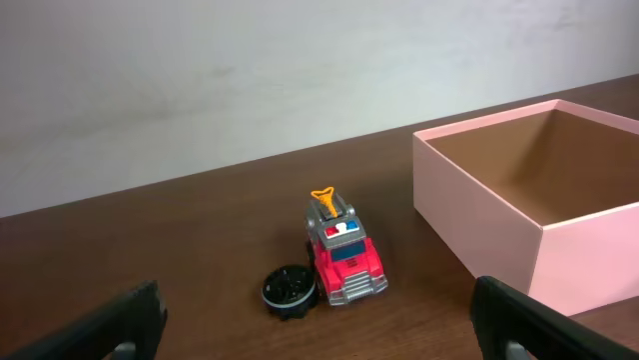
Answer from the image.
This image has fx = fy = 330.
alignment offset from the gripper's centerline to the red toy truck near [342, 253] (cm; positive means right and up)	[2.0, -11.1]
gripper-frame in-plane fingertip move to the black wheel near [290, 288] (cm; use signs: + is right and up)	[-2.8, -15.3]
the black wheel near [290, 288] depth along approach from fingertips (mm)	159
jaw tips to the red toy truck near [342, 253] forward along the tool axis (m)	0.158
